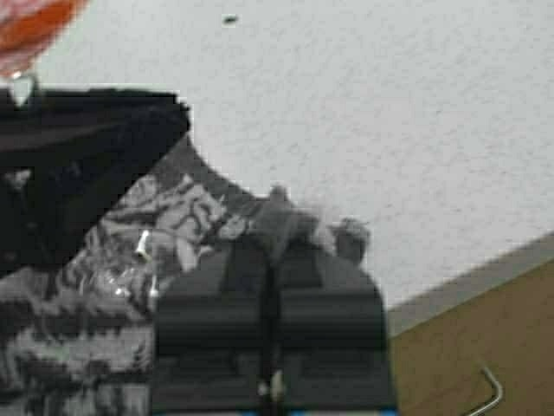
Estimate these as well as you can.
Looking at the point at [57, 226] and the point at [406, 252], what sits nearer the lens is the point at [57, 226].
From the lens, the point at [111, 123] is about 21 centimetres away.
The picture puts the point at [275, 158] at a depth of 31 centimetres.
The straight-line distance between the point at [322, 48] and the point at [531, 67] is 13 centimetres.
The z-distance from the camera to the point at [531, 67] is 34 centimetres.
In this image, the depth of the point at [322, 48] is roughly 37 centimetres.
